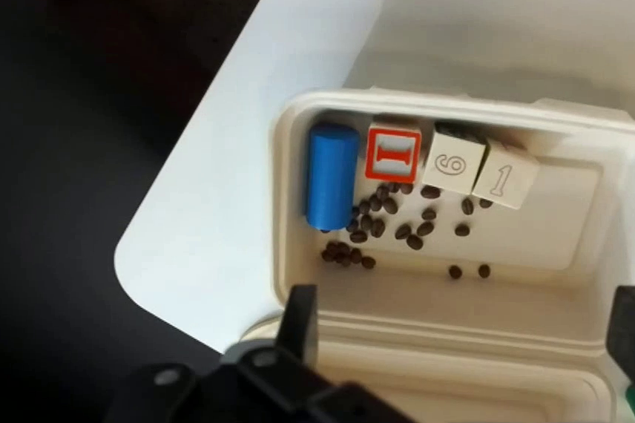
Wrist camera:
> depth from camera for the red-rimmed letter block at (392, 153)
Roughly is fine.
31 cm.
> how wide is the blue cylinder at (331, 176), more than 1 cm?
Yep.
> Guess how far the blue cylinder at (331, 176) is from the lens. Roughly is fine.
32 cm.
